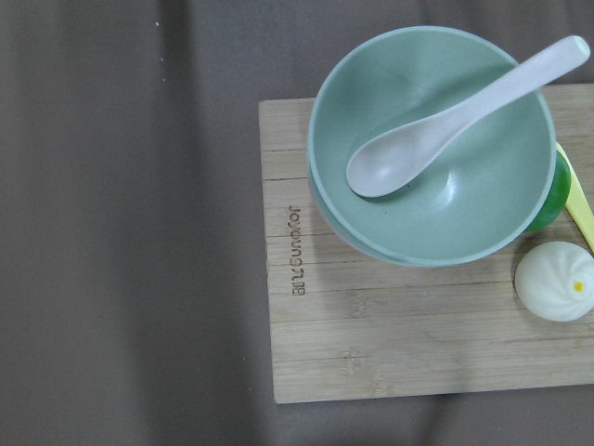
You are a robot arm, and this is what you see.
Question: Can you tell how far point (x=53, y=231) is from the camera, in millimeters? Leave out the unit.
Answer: 347

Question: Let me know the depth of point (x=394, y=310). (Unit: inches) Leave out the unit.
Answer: 13.4

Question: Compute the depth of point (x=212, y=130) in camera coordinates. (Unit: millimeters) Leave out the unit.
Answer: 350

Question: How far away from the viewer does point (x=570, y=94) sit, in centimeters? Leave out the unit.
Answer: 34.8

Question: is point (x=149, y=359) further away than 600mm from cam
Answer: no

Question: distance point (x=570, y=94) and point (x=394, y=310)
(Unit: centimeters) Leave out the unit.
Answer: 22.7

